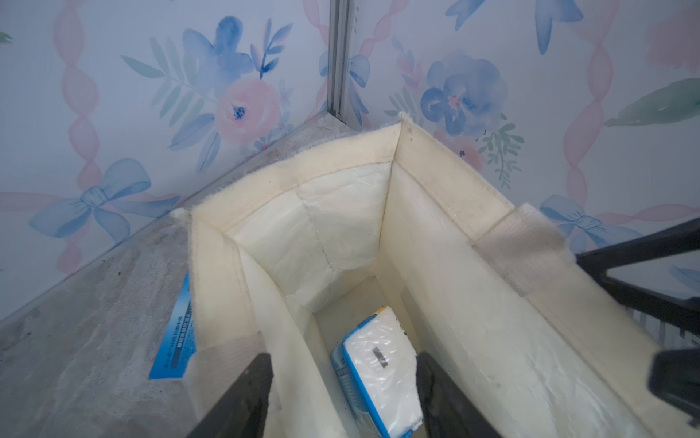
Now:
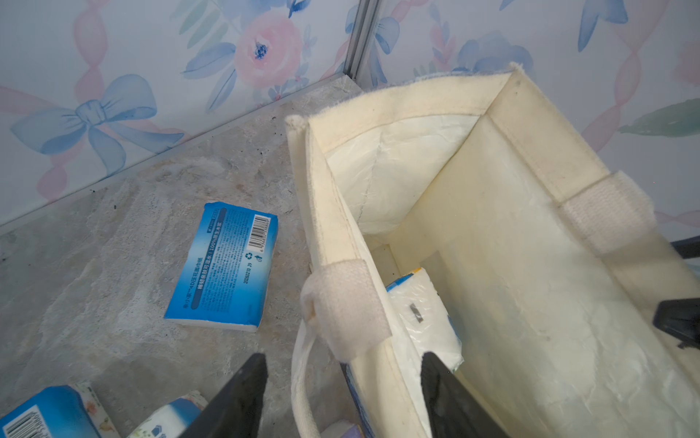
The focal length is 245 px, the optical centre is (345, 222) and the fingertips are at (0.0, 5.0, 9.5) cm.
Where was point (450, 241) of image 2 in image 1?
[406, 278]
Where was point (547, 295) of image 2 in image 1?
[487, 338]
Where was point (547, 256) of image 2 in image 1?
[478, 296]
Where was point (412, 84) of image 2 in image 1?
[297, 154]
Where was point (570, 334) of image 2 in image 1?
[517, 380]
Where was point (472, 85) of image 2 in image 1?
[366, 140]
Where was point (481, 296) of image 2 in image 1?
[439, 336]
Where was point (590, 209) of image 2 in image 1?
[502, 246]
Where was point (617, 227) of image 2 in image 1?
[533, 263]
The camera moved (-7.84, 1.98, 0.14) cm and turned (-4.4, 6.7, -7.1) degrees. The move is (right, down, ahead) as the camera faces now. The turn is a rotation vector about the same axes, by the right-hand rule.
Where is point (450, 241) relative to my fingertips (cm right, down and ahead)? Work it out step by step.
Same point in image 1: (406, 278)
Lens distortion: small
With the camera's turn undone = (406, 278) rotated by (4.4, -6.7, 7.1) degrees = (370, 263)
Shift in x = 370 - 450 = -80 px
Pixels from centre = 370 - 345 = 25 px
Depth = (focal length × move right - pixels from centre × move ahead) / shift = (245 × (-7.84) - 25 × 0.14) / (-80) = (-1920.8 - 3.5) / (-80) = -1924.3 / (-80) = 24.1 cm
Right of the camera ≈ 10.3 cm
Down from the camera ≈ 1.7 cm
Offset = (right, down, depth) - fingertips = (10.3, 1.7, 24.1) - (0.0, 5.0, 9.5) = (10.3, -3.3, 14.6) cm
Would the fingertips close on that exact spot? no
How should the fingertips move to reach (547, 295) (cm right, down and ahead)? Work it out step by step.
Same point in image 1: (487, 338)
Lens distortion: small
With the camera's turn undone = (487, 338) rotated by (4.4, -6.7, 7.1) degrees = (434, 324)
Shift in x = 434 - 547 = -113 px
Pixels from centre = 434 - 345 = 89 px
Depth = (focal length × move right - pixels from centre × move ahead) / shift = (245 × (-7.84) - 89 × 0.14) / (-113) = (-1920.8 - 12.46) / (-113) = -1933.26 / (-113) = 17.1 cm
Right of the camera ≈ 14.2 cm
Down from the camera ≈ 4.8 cm
Offset = (right, down, depth) - fingertips = (14.2, 4.8, 17.1) - (0.0, 5.0, 9.5) = (14.2, -0.2, 7.6) cm
Would the fingertips close on that exact spot? no
